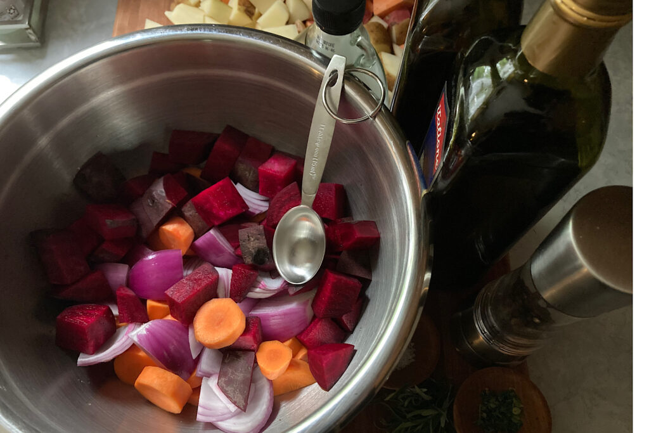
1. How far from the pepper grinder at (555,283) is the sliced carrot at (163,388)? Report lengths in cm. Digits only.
21.5
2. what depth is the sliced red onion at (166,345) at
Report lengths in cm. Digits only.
38.5
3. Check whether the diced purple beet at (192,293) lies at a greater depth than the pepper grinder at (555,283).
yes
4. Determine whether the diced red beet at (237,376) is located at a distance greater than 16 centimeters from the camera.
yes
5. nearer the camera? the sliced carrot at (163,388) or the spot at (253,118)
sliced carrot at (163,388)
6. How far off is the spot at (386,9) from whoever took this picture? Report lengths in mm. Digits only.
518
